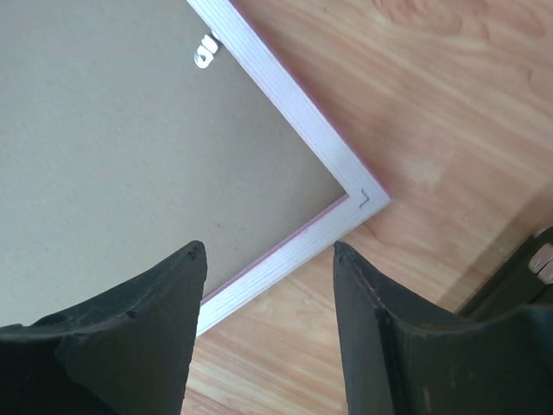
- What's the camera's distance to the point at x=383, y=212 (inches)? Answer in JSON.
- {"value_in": 8.4}
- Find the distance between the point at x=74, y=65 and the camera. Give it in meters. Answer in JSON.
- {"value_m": 0.214}
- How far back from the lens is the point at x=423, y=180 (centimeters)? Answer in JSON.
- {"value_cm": 20.2}
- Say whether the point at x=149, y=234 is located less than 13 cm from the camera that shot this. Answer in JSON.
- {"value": false}
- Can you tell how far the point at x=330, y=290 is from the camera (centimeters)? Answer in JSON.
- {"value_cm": 23.6}
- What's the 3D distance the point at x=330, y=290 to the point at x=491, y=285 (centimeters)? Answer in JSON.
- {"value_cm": 9.2}
